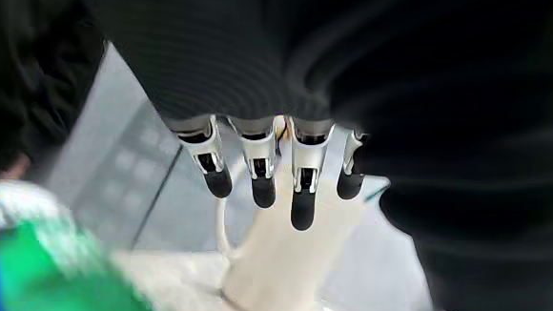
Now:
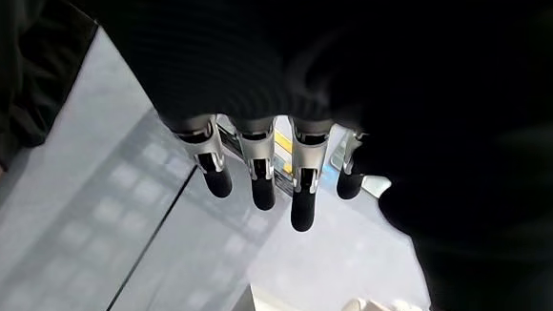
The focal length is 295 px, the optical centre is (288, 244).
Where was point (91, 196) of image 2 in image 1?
[99, 180]
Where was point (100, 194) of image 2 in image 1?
[106, 178]
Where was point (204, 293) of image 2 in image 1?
hidden
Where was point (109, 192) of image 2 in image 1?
[113, 176]
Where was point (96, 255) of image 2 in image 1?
[102, 233]
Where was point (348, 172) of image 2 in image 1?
on the gripper
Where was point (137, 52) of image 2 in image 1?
on the gripper
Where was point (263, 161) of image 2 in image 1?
on the gripper
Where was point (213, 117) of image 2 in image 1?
on the gripper
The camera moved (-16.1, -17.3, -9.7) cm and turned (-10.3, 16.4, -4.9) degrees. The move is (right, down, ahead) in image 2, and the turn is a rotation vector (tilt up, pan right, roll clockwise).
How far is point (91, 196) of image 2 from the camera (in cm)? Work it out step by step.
In image 1: (99, 180)
Lens distortion: small
With the camera's turn undone = (99, 180) rotated by (10.3, -16.4, 4.9) degrees = (-63, 65)
Parallax in x = -63 - 91 = -154 px
Pixels from centre = -63 - 288 = -351 px
Depth = (focal length * move right - pixels from centre * move ahead) / parallax = (295 * (-16.1) - (-351) * (-9.7)) / (-154) = (-4749.5 - 3404.7) / (-154) = -8154.2 / (-154) = 52.9 cm
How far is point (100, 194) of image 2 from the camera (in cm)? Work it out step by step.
In image 1: (106, 178)
Lens distortion: small
With the camera's turn undone = (106, 178) rotated by (10.3, -16.4, 4.9) degrees = (-51, 65)
Parallax in x = -51 - 100 = -151 px
Pixels from centre = -51 - 288 = -339 px
Depth = (focal length * move right - pixels from centre * move ahead) / parallax = (295 * (-16.1) - (-339) * (-9.7)) / (-151) = (-4749.5 - 3288.3) / (-151) = -8037.8 / (-151) = 53.2 cm
